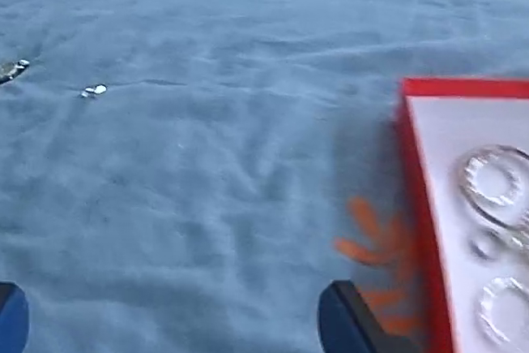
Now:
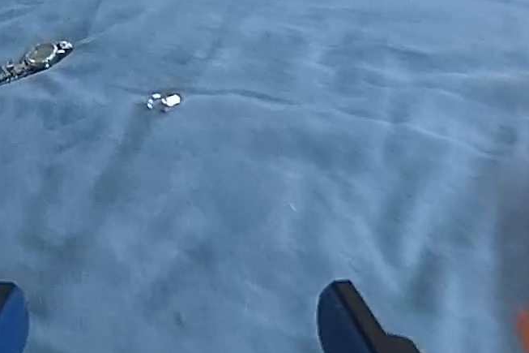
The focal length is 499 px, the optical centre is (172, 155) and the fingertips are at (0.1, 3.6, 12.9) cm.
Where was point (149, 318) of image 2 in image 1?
[87, 221]
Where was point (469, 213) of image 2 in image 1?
[312, 140]
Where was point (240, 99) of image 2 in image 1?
[147, 85]
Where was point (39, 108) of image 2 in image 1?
[6, 105]
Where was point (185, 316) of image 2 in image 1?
[109, 215]
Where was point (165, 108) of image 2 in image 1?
[95, 95]
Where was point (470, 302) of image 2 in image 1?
[309, 193]
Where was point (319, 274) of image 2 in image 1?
[198, 183]
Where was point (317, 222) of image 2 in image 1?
[197, 153]
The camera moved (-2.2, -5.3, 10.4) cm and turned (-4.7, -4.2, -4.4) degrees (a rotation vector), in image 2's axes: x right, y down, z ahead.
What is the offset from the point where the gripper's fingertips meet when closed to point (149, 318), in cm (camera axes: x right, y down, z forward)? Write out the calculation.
Match in image 1: (87, 221)
Lens distortion: small
With the camera's turn undone = (87, 221) rotated by (4.7, 4.2, 4.4) degrees = (122, 174)
Parallax in y = 174 - 318 = -144 px
Pixels from centre = 174 - 155 = 19 px
Depth = (focal length * move down - pixels from centre * move ahead) / parallax = (499 * (-5.3) - 19 * 10.4) / (-144) = (-2644.7 - 197.6) / (-144) = -2842.3 / (-144) = 19.7 cm
Right of the camera: about -0.9 cm
Down from the camera: about 6.7 cm
Offset = (right, down, depth) - fingertips = (-0.9, 6.7, 19.7) - (0.1, 3.6, 12.9) = (-1.0, 3.1, 6.8) cm
Is that point where the fingertips would close? no
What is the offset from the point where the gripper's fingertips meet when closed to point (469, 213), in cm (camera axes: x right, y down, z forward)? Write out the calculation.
Match in image 1: (312, 140)
Lens distortion: too large to triangulate
Depth: about 19.7 cm
Right of the camera: about 13.5 cm
Down from the camera: about 2.7 cm
Offset = (right, down, depth) - fingertips = (13.5, 2.7, 19.7) - (0.1, 3.6, 12.9) = (13.4, -0.9, 6.8) cm
Is that point where the fingertips would close? no
